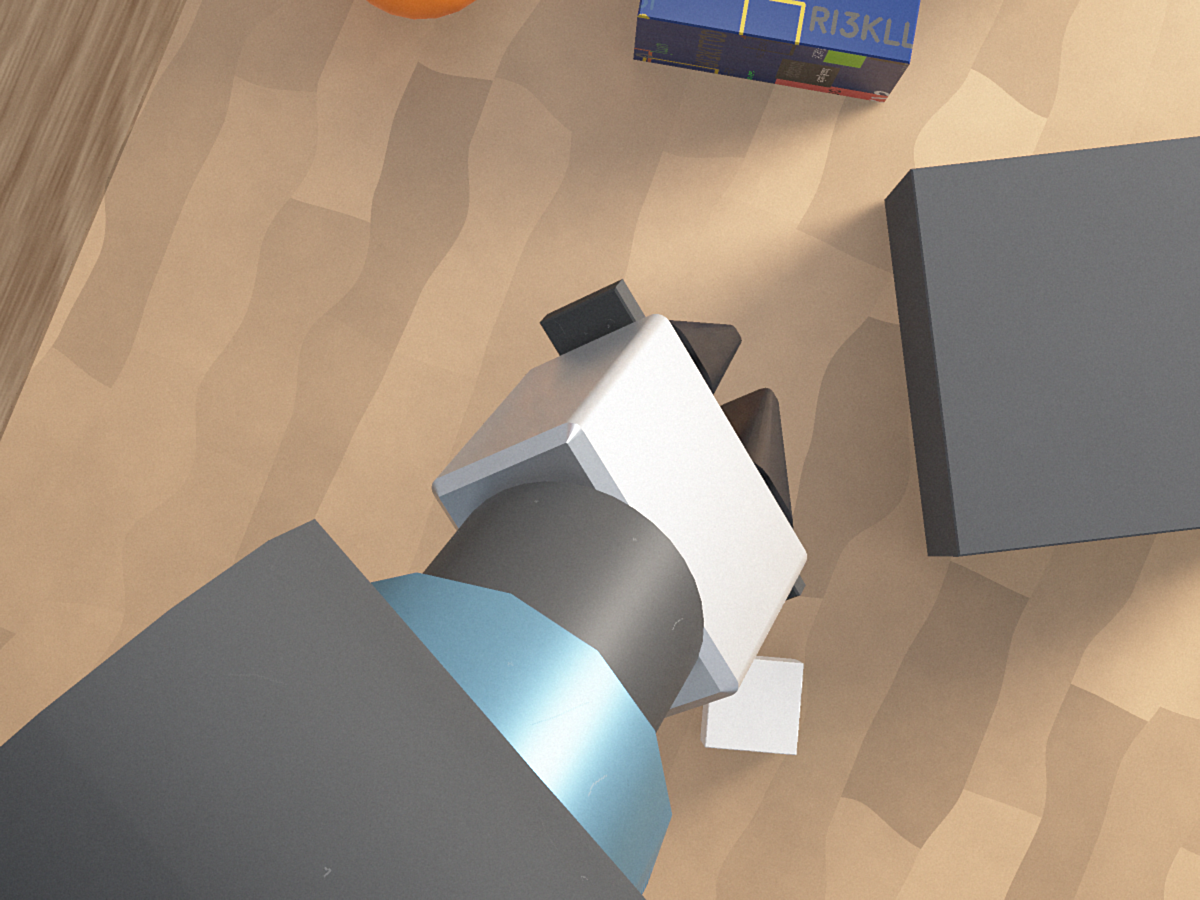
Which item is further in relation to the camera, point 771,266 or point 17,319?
point 17,319

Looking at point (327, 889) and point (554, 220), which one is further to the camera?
point (554, 220)

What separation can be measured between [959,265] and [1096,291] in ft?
0.175

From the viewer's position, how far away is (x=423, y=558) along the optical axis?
90.0cm

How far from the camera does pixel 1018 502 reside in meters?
0.827

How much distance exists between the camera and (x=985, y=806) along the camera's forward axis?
0.897 metres

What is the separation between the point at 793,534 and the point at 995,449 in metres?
0.332

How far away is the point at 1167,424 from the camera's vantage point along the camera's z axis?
829 mm

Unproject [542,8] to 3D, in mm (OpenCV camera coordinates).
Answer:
(-24, -185, 911)

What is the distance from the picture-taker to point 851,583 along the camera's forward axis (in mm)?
900

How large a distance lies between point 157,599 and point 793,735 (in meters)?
0.268

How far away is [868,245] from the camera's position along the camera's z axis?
90.7 cm

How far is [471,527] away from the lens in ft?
1.468

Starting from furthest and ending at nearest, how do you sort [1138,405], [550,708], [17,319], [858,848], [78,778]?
[17,319] > [858,848] > [1138,405] > [550,708] > [78,778]

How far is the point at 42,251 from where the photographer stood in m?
1.812

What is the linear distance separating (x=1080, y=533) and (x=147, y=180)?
0.407 m

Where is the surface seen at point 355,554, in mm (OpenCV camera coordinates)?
(-101, 43, 900)
